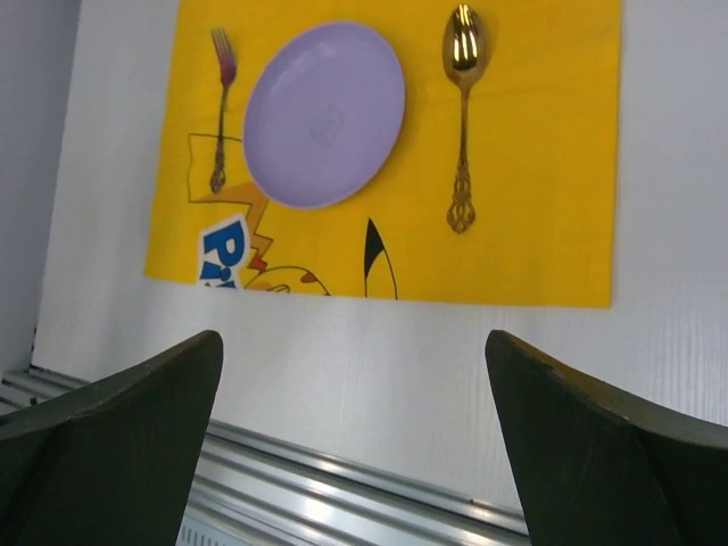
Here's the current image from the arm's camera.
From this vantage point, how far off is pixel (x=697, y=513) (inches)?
2.3 in
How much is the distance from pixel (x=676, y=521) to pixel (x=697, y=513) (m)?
0.005 m
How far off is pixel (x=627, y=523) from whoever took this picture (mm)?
73 mm
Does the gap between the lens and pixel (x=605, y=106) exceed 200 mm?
yes
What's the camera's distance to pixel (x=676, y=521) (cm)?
6.3 cm
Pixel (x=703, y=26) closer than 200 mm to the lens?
no
